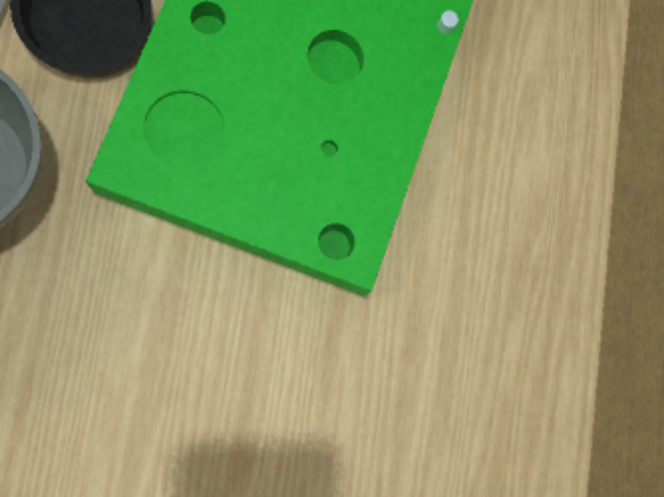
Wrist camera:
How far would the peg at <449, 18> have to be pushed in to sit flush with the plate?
0.8 centimeters
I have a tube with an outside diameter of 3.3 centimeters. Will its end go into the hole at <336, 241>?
nope
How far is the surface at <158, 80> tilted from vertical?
90 degrees
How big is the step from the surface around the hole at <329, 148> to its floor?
0.6 centimeters
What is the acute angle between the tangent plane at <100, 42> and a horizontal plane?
0 degrees
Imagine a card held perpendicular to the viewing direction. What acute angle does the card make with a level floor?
14 degrees
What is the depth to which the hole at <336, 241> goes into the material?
1.7 centimeters
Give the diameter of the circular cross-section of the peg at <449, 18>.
1.0 centimeters
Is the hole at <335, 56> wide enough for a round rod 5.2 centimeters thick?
nope
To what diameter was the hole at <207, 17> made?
2.1 centimeters
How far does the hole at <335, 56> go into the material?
1.3 centimeters
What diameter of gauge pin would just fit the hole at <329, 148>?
1.0 centimeters
